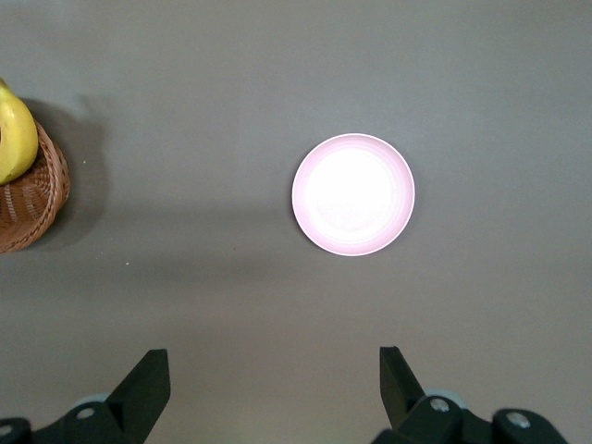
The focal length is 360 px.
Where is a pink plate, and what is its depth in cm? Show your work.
Position in the image: (354, 187)
Edge pixels: (292, 195), (414, 195)
Span in the image = 414 - 292 = 122 px
Physical span ≈ 19.6 cm
Depth = focal length * physical span / span in the image = 360 * 19.6 / 122 = 57.8 cm
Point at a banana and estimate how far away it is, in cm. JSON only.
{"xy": [19, 142], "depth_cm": 49.2}
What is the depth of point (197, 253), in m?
0.611
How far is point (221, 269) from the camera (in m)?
0.614
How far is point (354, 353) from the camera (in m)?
0.630
